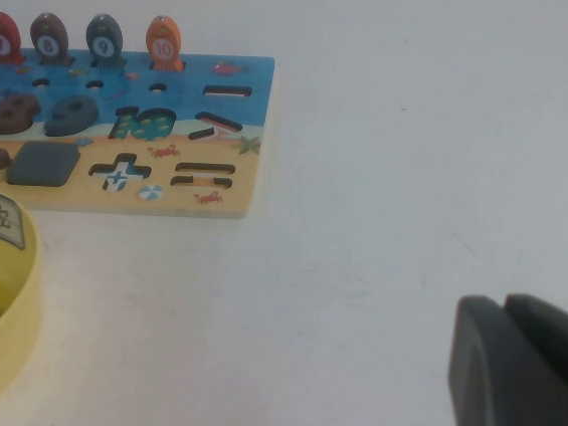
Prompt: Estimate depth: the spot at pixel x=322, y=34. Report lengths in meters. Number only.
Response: 0.510

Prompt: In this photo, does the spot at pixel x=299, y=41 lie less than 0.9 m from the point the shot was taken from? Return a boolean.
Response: true

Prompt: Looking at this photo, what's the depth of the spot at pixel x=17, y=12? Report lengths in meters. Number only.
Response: 0.559

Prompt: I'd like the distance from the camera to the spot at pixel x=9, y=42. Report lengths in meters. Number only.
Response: 0.465

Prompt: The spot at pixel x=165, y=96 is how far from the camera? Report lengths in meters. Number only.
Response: 0.428

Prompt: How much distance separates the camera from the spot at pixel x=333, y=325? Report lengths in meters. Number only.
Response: 0.281

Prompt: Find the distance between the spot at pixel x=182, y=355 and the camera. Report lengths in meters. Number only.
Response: 0.273

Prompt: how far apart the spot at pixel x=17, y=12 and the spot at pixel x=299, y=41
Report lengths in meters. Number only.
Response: 0.267

